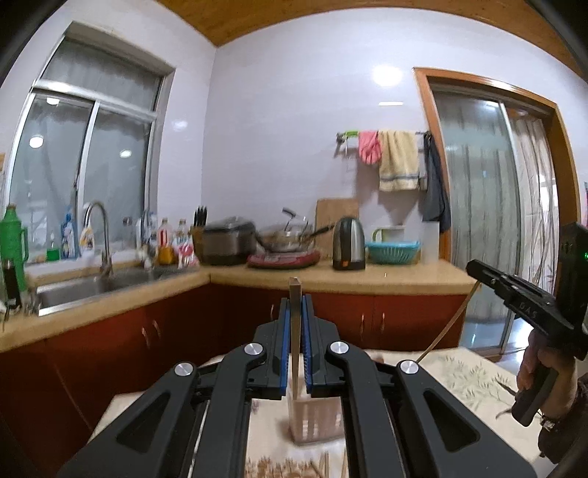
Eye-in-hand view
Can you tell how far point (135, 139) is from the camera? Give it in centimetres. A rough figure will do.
~119 centimetres.
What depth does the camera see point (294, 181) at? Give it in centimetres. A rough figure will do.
~141 centimetres.
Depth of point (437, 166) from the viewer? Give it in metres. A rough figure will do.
~1.02 metres.
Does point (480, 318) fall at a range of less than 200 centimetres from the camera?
Yes.
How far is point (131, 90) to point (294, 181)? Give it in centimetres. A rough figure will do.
~149 centimetres.
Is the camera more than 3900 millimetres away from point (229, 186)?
No.
